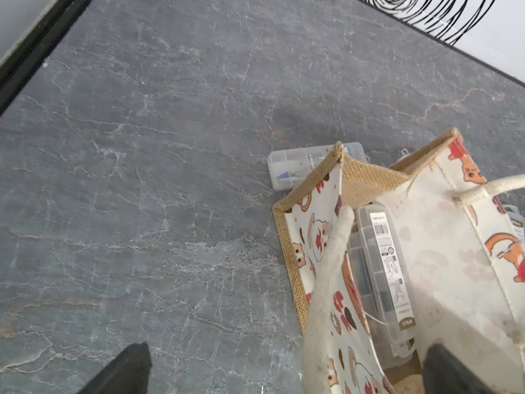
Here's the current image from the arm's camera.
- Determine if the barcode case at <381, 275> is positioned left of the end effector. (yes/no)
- No
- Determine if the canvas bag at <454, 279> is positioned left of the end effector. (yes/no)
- No
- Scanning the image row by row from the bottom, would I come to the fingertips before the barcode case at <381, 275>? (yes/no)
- Yes
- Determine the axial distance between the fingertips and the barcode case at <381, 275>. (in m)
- ~0.190 metres
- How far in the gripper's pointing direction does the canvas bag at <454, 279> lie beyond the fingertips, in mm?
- ~175 millimetres
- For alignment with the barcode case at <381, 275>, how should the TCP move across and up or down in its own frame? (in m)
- 0.097 metres to the right, 0.152 metres down
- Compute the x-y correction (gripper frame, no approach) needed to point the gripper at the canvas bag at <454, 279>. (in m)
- 0.163 metres to the right, 0.143 metres down
